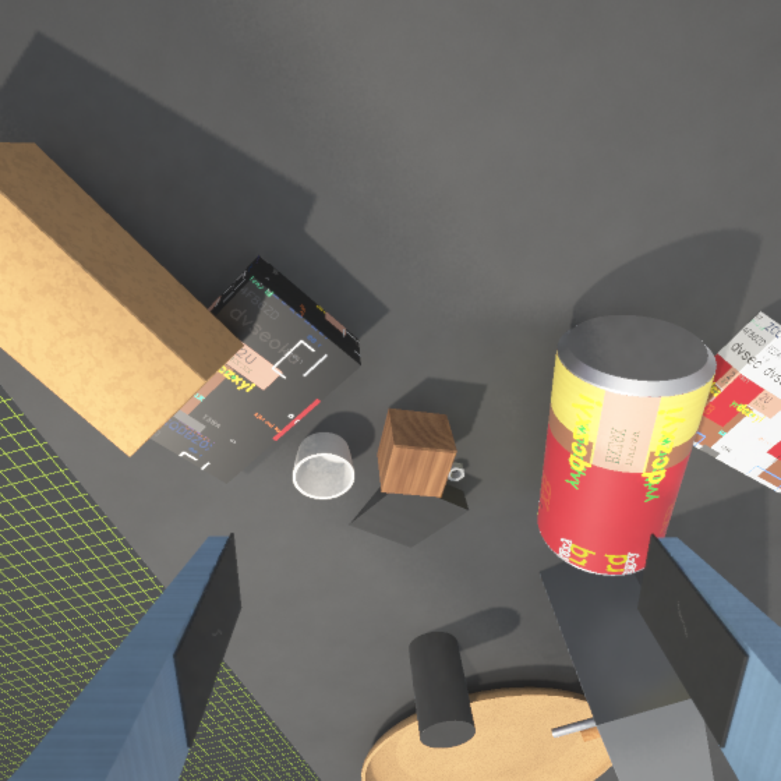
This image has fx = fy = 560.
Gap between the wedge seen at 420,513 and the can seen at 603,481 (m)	0.04
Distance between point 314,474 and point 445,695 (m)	0.19
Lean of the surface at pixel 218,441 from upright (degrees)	90
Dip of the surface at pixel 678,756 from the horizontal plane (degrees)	0
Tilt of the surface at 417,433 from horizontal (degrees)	90
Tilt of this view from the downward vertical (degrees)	35
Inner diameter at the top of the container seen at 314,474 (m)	0.03
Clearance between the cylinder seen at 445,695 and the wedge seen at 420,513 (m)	0.10
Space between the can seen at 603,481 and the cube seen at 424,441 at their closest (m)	0.05
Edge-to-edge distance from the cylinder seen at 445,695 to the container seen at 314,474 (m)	0.18
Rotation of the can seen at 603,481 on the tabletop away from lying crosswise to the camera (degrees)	86
